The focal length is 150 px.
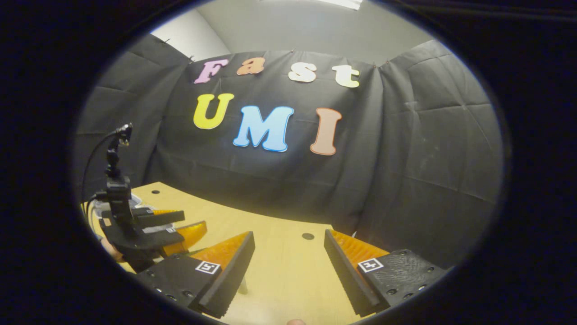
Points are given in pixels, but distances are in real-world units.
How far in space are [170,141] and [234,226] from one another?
2.949 ft

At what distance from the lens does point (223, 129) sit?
77.6 centimetres

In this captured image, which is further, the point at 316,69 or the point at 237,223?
the point at 316,69

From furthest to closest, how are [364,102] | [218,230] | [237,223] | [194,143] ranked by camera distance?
[194,143] → [364,102] → [237,223] → [218,230]

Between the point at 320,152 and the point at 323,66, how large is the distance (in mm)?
711

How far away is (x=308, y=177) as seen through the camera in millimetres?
737

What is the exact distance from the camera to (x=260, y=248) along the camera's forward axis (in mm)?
391

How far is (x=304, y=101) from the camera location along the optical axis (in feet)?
2.431

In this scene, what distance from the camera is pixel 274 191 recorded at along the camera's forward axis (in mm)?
750

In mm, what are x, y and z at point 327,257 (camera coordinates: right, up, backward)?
(129, -347, -376)

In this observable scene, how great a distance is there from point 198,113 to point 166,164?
1.666 feet

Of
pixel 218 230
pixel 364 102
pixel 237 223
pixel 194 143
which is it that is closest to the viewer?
pixel 218 230

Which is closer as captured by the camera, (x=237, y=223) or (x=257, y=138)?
(x=237, y=223)

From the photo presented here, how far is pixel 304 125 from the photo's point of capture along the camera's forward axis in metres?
0.738

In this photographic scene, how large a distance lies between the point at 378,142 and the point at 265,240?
30.94 inches

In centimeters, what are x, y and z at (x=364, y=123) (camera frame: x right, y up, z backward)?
(43.3, 28.1, -70.3)

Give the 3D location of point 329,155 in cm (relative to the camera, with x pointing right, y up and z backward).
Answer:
(21.1, 6.5, -72.8)

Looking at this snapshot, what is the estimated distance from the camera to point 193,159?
0.785 metres

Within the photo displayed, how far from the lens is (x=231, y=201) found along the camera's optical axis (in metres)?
0.767

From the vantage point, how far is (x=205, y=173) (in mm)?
779

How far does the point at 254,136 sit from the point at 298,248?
0.651m

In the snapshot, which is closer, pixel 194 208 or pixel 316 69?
pixel 194 208

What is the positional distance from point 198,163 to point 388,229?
113.4 cm
